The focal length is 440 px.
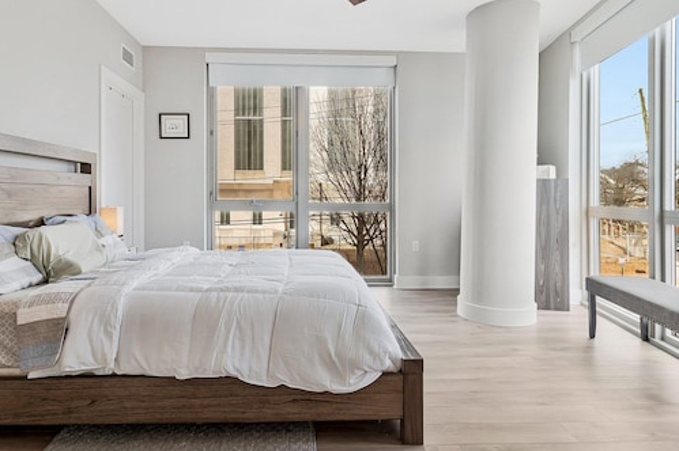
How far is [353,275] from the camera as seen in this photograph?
2.52m

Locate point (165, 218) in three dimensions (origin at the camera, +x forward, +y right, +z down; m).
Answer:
(4.59, -1.87, -0.08)

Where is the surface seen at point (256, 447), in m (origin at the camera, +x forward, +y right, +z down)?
(1.86, -0.35, 0.92)

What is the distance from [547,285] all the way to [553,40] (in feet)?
8.06

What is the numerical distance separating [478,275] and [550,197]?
1044 mm

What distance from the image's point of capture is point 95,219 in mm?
3023

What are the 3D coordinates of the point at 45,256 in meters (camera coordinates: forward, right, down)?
(2.19, -1.53, 0.16)

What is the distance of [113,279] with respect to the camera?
1994 mm

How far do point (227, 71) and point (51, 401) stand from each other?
12.1 ft

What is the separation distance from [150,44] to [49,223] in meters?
2.55

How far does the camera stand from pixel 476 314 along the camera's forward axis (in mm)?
3770

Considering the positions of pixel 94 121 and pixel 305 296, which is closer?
pixel 305 296

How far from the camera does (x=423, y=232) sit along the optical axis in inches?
193

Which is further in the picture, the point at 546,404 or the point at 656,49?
the point at 656,49

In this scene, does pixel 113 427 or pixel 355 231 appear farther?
pixel 355 231

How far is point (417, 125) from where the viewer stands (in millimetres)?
4830

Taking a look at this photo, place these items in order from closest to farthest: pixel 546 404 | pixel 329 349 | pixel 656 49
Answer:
1. pixel 329 349
2. pixel 546 404
3. pixel 656 49

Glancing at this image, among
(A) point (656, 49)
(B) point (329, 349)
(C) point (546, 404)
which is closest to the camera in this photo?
(B) point (329, 349)

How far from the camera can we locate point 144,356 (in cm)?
179

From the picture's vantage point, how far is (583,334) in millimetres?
3495

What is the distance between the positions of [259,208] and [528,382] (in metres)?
3.17

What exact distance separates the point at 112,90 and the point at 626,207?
14.8 ft

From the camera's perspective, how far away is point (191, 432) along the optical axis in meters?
1.94
